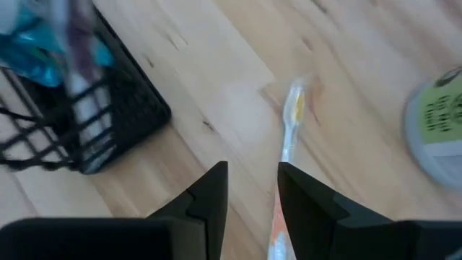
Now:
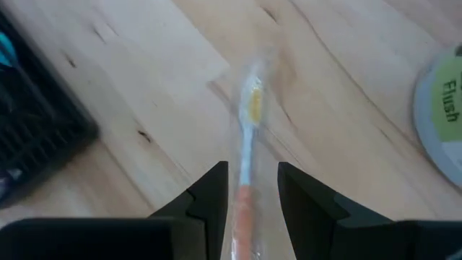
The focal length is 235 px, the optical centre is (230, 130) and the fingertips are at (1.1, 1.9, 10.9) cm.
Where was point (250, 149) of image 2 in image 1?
[290, 142]
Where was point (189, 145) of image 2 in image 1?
[243, 135]
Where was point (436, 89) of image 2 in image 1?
[421, 109]
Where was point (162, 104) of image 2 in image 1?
[222, 102]
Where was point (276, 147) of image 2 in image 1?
[309, 144]
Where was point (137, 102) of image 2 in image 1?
[202, 98]
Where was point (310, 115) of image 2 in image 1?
[334, 121]
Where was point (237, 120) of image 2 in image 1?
[282, 119]
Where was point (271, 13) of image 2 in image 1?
[306, 41]
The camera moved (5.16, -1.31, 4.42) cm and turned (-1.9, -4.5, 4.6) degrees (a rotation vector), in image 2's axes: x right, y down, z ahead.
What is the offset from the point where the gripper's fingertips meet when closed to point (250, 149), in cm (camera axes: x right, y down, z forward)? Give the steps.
Same point in image 1: (290, 142)
Lens distortion: small
Without the rotation = (290, 142) rotated by (1.9, 4.5, -4.6) degrees = (311, 129)
Shift in x = 311 − 250 = 61 px
Pixels from centre = 311 − 230 = 81 px
Depth = (focal length × move right − pixels from centre × move ahead) ÷ shift = (235 × 5.16 − 81 × 4.42) ÷ 61 = (1212.6 − 358.02) ÷ 61 = 854.58 ÷ 61 = 14.0 cm
Right of the camera = (x − centre x) × depth ÷ focal length = (250 − 230) × 14.0 ÷ 235 = 1.2 cm
Down from the camera = (y − centre y) × depth ÷ focal length = (149 − 130) × 14.0 ÷ 235 = 1.1 cm
From the fingertips = (right, down, depth) − fingertips = (1.2, 1.1, 14.0) − (1.1, 1.9, 10.9) = (0.1, -0.8, 3.1) cm
Between the fingers? no
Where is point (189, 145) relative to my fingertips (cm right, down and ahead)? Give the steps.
Same point in image 1: (243, 135)
Lens distortion: small
Without the rotation = (243, 135) rotated by (1.9, 4.5, -4.6) degrees = (262, 125)
Shift in x = 262 − 189 = 73 px
Pixels from centre = 262 − 230 = 32 px
Depth = (focal length × move right − pixels from centre × move ahead) ÷ shift = (235 × 5.16 − 32 × 4.42) ÷ 73 = (1212.6 − 141.44) ÷ 73 = 1071.16 ÷ 73 = 14.7 cm
Right of the camera = (x − centre x) × depth ÷ focal length = (189 − 230) × 14.7 ÷ 235 = -2.6 cm
Down from the camera = (y − centre y) × depth ÷ focal length = (145 − 130) × 14.7 ÷ 235 = 0.9 cm
From the fingertips = (right, down, depth) − fingertips = (-2.6, 0.9, 14.7) − (1.1, 1.9, 10.9) = (-3.7, -1.0, 3.8) cm
Between the fingers? no
